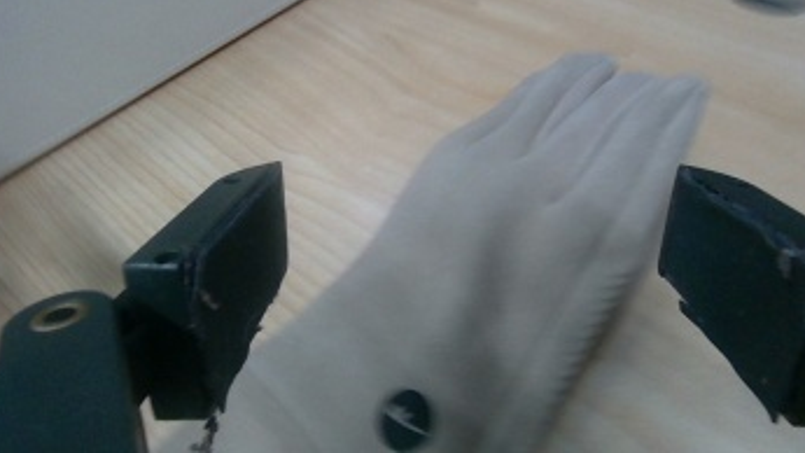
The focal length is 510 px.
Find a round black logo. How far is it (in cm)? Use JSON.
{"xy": [404, 412], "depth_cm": 16.0}
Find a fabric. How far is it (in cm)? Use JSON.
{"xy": [425, 363], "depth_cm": 17.0}
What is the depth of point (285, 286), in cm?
19.5
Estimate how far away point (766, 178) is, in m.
0.210
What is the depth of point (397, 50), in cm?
28.9
